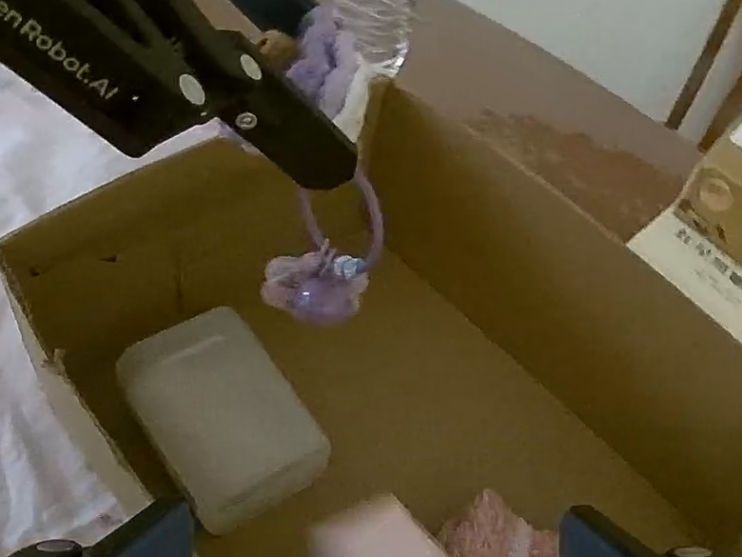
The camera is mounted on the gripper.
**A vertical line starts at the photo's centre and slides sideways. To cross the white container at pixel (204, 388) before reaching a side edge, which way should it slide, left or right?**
left

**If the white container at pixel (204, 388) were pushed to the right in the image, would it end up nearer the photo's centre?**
yes

